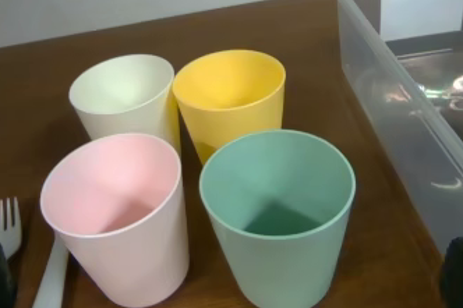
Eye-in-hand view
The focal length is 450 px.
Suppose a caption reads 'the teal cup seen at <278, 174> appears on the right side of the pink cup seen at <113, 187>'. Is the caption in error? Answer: no
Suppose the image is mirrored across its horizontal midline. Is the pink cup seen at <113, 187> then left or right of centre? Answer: left
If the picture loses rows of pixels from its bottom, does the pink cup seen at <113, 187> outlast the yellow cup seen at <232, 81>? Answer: no
